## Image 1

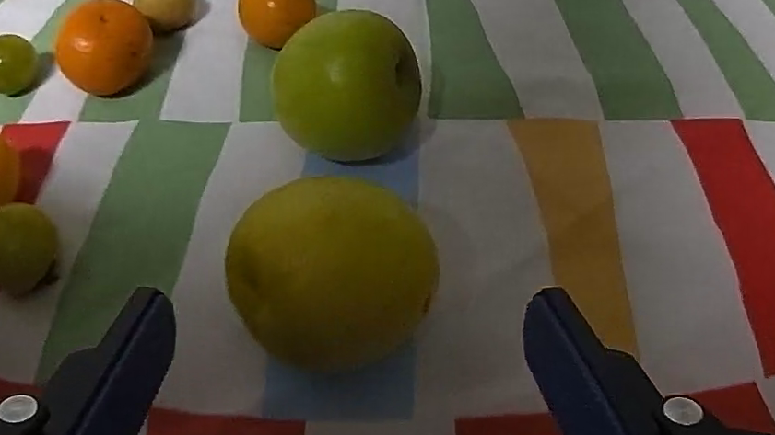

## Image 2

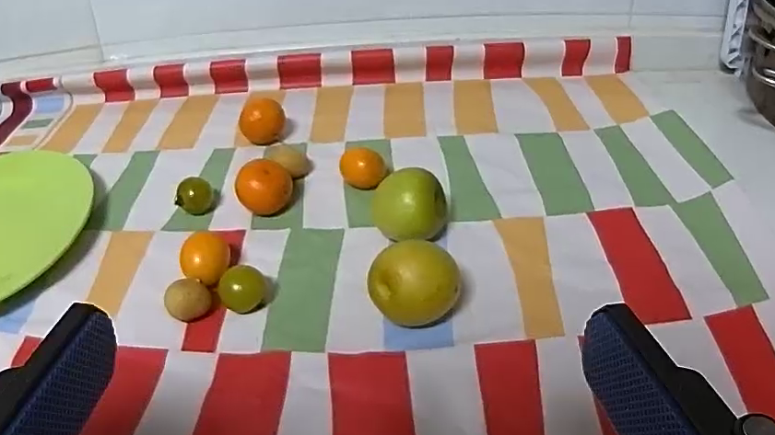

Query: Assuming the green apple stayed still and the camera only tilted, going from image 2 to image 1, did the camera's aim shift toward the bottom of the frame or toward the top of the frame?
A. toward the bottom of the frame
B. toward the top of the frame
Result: A
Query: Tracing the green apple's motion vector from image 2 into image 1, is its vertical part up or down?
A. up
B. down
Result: A
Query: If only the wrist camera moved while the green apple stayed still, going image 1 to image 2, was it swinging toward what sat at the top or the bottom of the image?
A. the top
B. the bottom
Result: A
